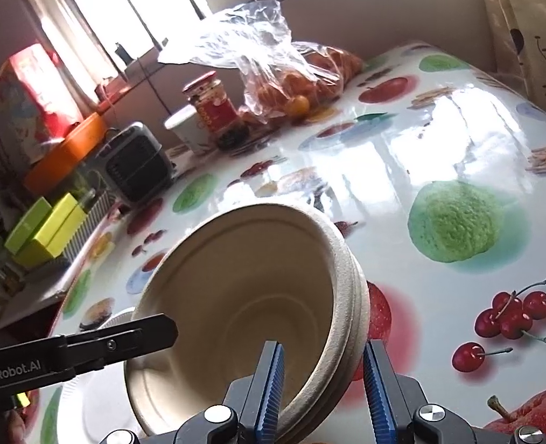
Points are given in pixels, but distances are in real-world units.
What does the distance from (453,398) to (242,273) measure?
13.6 centimetres

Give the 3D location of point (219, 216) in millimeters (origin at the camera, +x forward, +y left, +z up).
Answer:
(186, 30, 4)

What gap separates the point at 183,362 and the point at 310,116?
0.431 meters

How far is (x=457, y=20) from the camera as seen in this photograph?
0.557 m

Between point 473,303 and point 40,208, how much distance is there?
823 mm

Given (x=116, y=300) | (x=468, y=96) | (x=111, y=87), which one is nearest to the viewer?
(x=468, y=96)

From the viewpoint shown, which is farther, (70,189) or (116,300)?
(70,189)

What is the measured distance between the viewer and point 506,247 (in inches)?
6.93

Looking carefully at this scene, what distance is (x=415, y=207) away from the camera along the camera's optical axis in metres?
0.249

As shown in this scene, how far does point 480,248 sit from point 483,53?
0.670 m

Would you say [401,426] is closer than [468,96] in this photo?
Yes

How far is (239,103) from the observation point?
671 mm

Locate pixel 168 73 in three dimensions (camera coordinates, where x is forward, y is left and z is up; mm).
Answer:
(773, 280, 389)

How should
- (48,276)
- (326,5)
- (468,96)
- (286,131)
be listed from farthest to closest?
(48,276)
(326,5)
(286,131)
(468,96)

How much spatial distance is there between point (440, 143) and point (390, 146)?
57 mm

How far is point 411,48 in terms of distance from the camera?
54.0cm

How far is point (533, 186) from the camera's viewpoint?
0.194 metres

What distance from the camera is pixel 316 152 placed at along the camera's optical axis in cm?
40.1

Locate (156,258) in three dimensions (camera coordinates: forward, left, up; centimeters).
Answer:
(40.6, 15.1, -4.4)

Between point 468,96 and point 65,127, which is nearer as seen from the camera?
point 468,96

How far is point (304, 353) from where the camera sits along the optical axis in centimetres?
15.6

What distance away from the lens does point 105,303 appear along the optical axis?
0.403 meters

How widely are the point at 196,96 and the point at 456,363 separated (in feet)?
1.696
